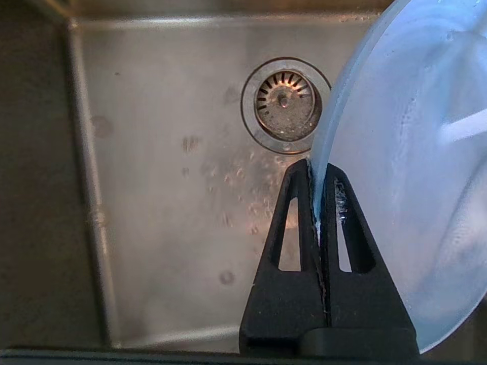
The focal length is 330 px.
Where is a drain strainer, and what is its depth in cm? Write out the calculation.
Location: (285, 92)
Edges: (266, 147), (297, 59)
Size in pixels = sqrt((297 - 266)^2 + (147 - 59)^2) = 93 px
Physical size ≈ 10.9 cm
Depth = focal length * physical size / size in pixels = 330 * 10.9 / 93 = 38.7 cm
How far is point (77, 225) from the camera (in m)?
0.333
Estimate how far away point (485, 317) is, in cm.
38.4
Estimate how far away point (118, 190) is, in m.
0.369
